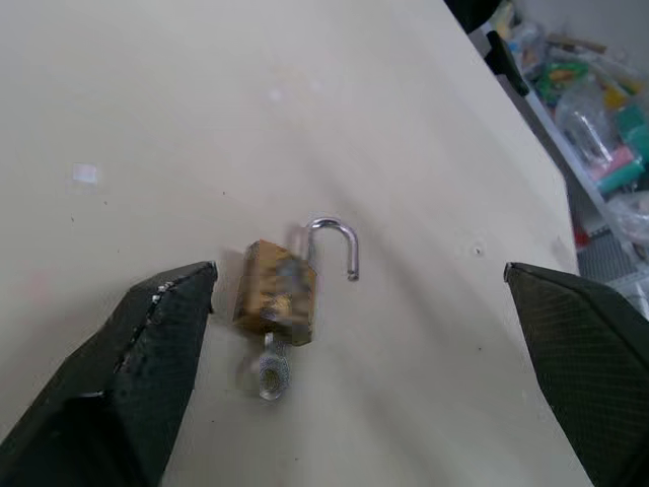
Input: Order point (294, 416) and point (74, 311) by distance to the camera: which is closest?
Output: point (74, 311)
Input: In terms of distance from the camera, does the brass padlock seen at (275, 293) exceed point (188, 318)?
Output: Yep.
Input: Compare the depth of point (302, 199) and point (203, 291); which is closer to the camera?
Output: point (203, 291)
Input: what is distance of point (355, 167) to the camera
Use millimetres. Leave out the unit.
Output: 180
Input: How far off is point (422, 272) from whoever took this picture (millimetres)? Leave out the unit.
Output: 176
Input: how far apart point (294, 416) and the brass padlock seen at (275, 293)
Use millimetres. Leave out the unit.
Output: 32
